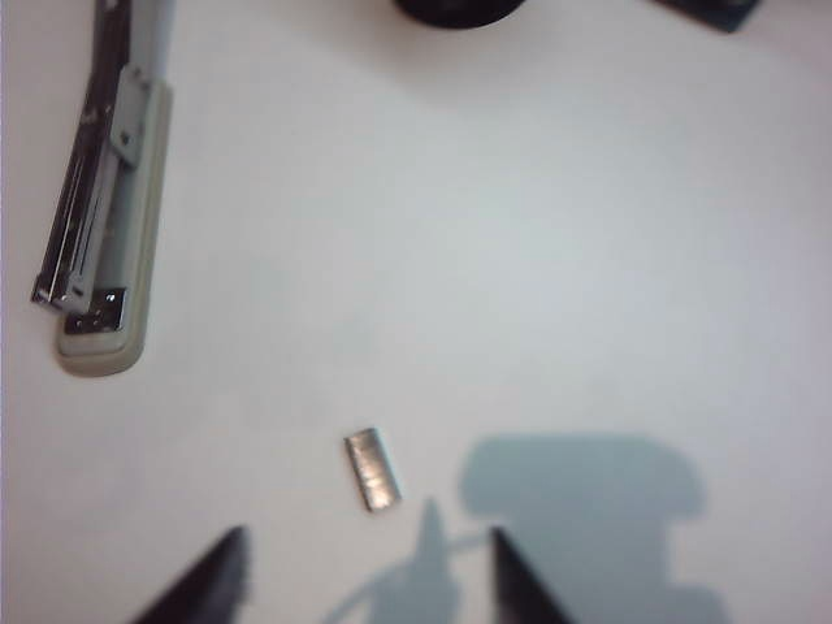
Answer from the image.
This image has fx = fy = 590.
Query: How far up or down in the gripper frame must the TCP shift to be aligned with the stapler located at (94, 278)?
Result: Down by 4.2 centimeters
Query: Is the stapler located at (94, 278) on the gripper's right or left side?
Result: Left
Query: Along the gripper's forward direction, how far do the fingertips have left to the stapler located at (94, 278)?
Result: 16.2 centimeters
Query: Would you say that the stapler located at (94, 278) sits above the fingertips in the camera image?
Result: Yes
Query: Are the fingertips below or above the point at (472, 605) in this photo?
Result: Above
